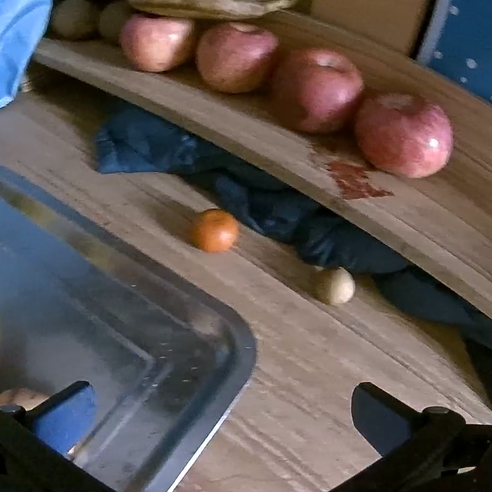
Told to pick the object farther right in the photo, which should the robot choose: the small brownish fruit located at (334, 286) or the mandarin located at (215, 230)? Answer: the small brownish fruit
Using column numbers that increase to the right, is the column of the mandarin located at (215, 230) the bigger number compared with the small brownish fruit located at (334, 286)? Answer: no
